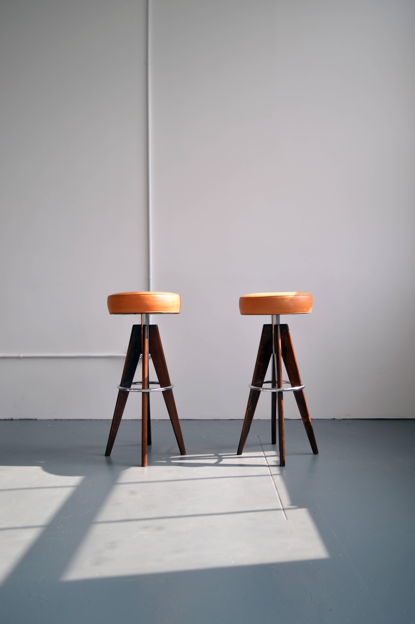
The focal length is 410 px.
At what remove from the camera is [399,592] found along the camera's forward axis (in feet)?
3.92

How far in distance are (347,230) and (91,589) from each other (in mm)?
2819

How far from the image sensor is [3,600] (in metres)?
1.18

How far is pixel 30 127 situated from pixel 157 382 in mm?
2287

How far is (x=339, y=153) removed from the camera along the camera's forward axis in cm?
315

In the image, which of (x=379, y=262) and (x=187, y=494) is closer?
(x=187, y=494)

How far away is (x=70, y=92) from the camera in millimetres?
3209

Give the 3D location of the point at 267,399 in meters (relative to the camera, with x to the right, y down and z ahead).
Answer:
(0.47, 0.67, 3.16)

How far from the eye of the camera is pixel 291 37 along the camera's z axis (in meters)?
3.14

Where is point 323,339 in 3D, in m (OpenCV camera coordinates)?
(0.90, 0.21, 3.18)

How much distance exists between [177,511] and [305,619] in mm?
719

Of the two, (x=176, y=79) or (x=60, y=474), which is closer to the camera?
(x=60, y=474)

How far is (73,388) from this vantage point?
322 centimetres

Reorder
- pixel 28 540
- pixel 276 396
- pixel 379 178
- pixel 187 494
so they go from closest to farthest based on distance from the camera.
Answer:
pixel 28 540, pixel 187 494, pixel 276 396, pixel 379 178

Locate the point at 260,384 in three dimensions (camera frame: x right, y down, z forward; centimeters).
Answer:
(31, 42, 238)

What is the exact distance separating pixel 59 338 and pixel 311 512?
2306 mm

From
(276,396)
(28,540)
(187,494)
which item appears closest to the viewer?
(28,540)

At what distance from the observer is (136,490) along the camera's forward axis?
1.90m

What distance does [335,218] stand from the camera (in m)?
3.16

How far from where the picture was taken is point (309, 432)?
2352mm

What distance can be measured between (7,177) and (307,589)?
335 centimetres

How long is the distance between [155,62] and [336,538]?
131 inches
